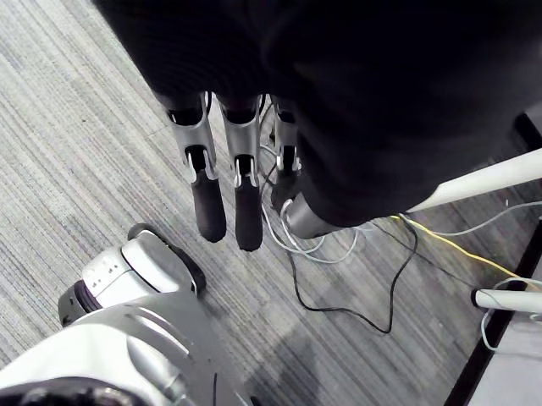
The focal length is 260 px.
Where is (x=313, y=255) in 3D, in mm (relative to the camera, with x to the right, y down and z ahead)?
(91, 110, 643)

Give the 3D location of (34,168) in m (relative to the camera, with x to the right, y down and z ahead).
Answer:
(-0.471, -0.086, 0.485)

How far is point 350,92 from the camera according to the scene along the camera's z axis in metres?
0.053

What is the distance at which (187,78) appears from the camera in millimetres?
74

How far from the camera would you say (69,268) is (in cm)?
48.4

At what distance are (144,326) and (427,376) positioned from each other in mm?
776

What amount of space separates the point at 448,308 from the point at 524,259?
1.338 ft

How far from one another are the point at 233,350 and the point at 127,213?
36.4cm

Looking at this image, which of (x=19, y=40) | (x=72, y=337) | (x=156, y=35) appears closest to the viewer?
(x=156, y=35)

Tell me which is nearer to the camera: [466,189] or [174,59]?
[174,59]

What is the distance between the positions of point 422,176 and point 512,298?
89.6cm

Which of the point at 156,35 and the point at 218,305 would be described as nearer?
the point at 156,35

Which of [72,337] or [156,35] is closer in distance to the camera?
[156,35]

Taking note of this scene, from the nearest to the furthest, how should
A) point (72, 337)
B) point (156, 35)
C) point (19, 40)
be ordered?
point (156, 35)
point (72, 337)
point (19, 40)

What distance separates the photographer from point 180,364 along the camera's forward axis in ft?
0.466

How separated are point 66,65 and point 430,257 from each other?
1018 millimetres

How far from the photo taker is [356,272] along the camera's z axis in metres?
0.667

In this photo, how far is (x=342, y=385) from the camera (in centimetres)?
59.4

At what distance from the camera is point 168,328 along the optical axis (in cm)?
16.7

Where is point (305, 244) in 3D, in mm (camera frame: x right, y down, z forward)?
(69, 79, 642)

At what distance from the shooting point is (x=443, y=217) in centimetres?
80.3

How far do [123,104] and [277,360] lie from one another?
0.652m

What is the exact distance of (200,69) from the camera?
0.071 metres
